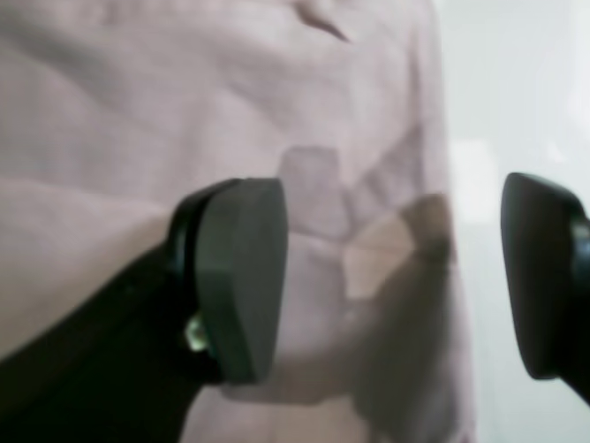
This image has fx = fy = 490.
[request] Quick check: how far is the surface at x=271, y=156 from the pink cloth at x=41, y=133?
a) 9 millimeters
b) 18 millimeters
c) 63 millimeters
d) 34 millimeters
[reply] c)
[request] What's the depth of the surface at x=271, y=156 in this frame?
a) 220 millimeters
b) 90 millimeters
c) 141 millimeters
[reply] c)
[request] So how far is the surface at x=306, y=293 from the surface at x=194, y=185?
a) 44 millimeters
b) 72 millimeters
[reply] a)
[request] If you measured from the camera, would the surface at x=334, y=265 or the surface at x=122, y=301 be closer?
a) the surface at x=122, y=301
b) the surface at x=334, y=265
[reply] a)
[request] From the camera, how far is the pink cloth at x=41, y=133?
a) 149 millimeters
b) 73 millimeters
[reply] a)
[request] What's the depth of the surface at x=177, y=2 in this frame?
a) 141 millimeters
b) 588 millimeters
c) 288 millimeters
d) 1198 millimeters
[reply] a)
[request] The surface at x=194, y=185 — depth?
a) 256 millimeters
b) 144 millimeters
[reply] b)
